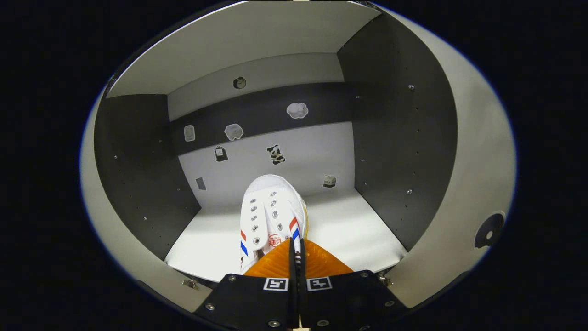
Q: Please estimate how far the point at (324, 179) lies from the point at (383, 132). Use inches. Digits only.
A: 8.8
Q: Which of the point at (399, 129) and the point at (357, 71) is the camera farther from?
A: point at (357, 71)
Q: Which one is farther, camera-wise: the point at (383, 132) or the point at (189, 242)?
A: point at (189, 242)
